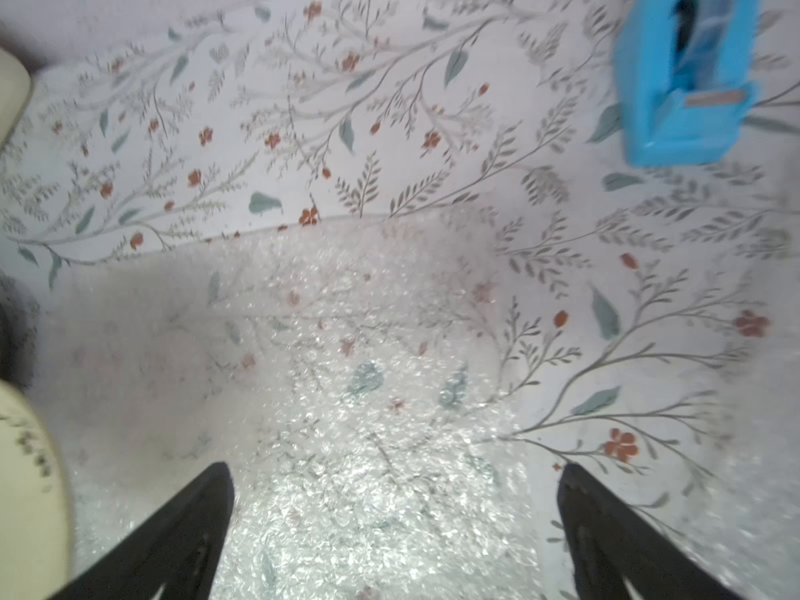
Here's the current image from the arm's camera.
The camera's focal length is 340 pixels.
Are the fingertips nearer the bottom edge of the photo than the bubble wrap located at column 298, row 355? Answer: yes
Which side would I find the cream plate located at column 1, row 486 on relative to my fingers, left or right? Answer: left
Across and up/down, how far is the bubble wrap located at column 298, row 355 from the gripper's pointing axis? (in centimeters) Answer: left by 7.2cm, down by 5.6cm
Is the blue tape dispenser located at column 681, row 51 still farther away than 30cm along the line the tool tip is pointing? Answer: no
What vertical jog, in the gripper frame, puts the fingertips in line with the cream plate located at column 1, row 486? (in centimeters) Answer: down by 6.5cm
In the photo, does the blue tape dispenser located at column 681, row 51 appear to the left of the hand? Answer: no
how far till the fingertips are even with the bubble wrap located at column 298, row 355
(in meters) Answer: 0.135m
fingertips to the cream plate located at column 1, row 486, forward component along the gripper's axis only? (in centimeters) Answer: 4.4cm
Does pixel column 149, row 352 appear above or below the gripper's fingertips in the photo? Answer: above
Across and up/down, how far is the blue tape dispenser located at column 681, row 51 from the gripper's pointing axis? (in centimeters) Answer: right by 15.4cm, up by 11.7cm
